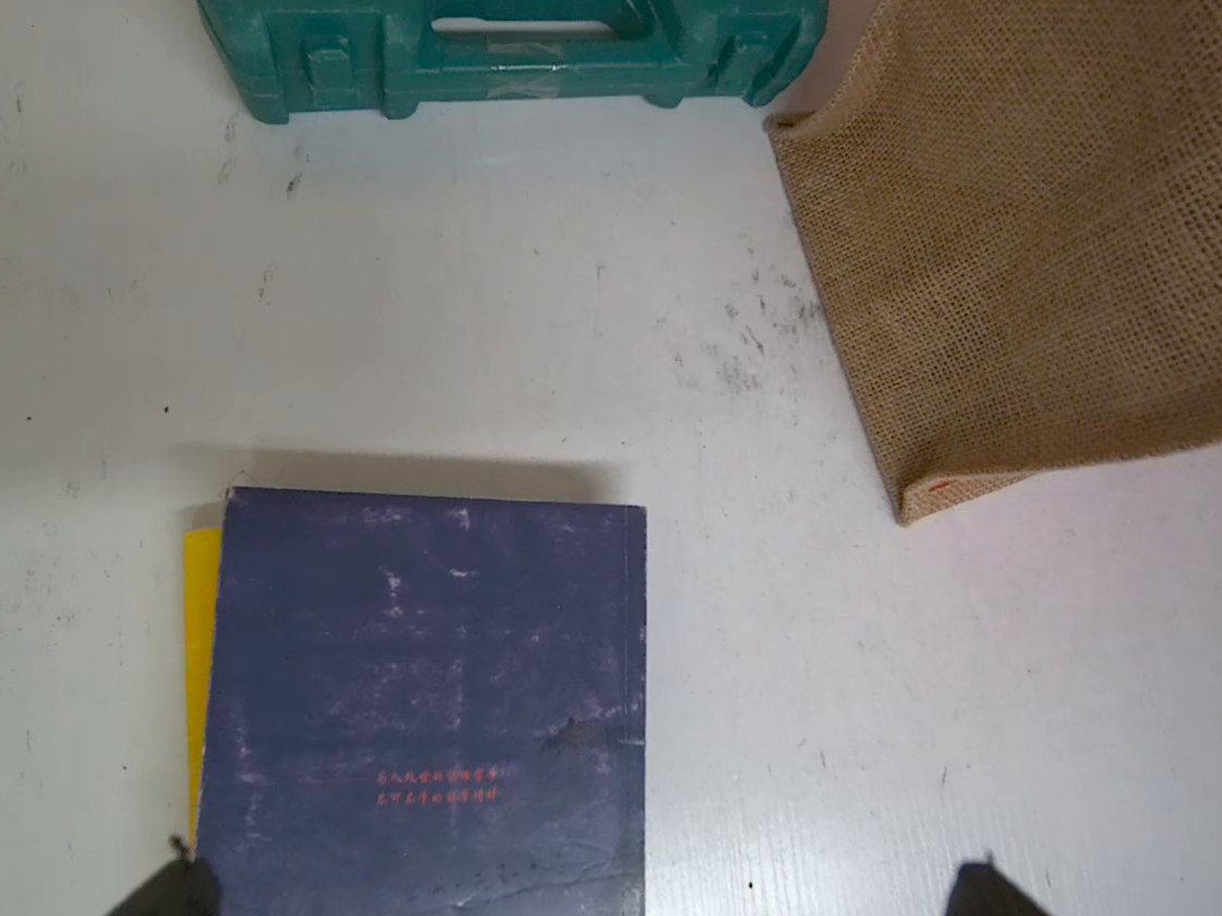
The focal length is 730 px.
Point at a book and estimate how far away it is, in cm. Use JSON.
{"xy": [421, 792], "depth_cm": 24.0}
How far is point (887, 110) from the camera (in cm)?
29.8
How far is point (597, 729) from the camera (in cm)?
25.7
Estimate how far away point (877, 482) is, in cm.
33.6
